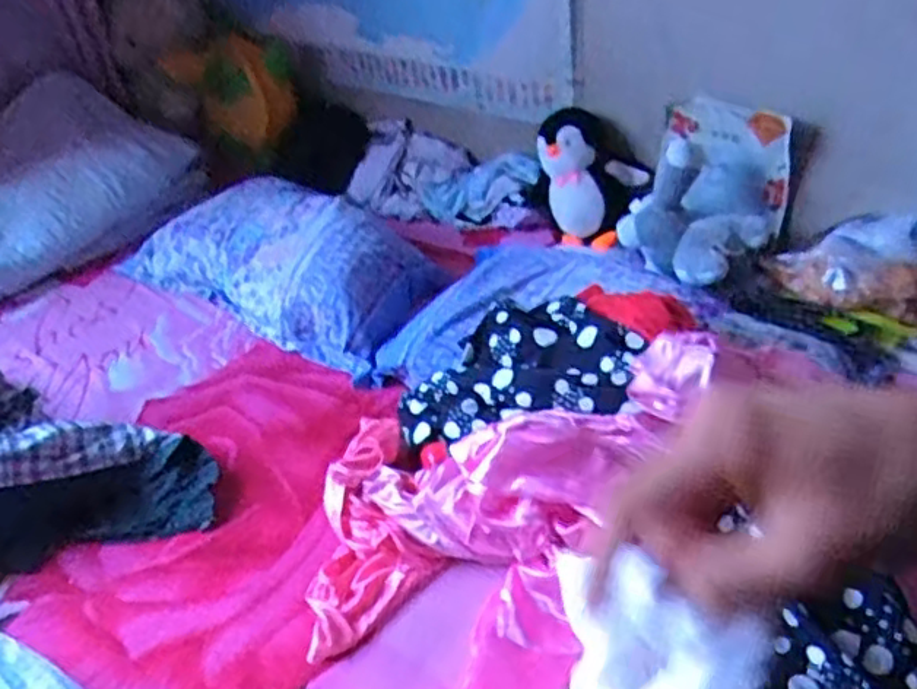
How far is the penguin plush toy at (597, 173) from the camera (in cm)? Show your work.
Endpoints: (578, 107), (578, 245)
Actual span ≈ 24.0 cm
Span in pixels = 245 - 107 = 138 px
Focal length ≈ 820 px
Depth = focal length · actual span / span in pixels = 820 · 24.0 / 138 = 142.6 cm
